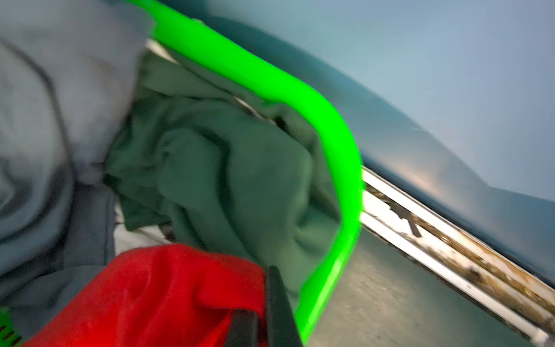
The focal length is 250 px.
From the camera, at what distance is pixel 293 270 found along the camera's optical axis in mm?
154

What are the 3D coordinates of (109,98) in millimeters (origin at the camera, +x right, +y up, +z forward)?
(-104, 43, 139)

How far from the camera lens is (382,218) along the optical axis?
0.838 feet

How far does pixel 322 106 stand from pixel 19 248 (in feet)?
0.728

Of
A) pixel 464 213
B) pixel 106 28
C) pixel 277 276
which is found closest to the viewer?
pixel 277 276

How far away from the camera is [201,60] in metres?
0.156

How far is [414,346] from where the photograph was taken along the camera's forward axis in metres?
0.251

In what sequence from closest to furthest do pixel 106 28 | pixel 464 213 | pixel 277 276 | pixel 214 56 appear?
1. pixel 277 276
2. pixel 106 28
3. pixel 214 56
4. pixel 464 213

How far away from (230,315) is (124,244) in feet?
0.518

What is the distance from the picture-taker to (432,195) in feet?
0.808

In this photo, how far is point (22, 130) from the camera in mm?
136

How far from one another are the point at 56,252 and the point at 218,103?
18.5cm

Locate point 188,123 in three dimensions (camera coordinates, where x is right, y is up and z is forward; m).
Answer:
(-0.061, 0.032, 0.160)

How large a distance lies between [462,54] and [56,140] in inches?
8.68

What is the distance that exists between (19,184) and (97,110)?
0.074m

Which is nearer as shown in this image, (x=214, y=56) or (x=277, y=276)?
(x=277, y=276)

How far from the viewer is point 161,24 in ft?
0.475

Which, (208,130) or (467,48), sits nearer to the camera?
(467,48)

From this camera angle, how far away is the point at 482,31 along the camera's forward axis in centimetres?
9.5

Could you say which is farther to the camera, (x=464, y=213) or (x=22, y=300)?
(x=464, y=213)

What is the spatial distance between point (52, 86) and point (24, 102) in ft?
0.069

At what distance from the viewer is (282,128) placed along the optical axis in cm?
16.6

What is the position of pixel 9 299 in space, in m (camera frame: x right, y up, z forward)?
(-0.198, -0.087, 0.171)
